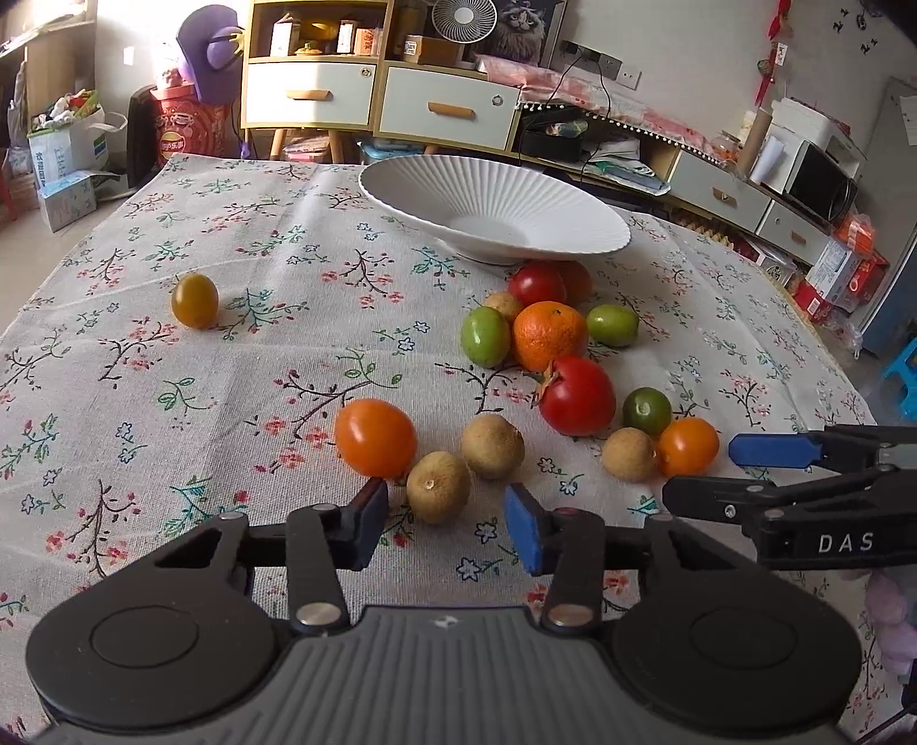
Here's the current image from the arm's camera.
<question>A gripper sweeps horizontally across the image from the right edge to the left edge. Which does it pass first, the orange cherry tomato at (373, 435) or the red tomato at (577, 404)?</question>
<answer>the red tomato</answer>
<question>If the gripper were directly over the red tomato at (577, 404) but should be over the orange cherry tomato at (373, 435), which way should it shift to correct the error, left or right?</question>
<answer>left</answer>
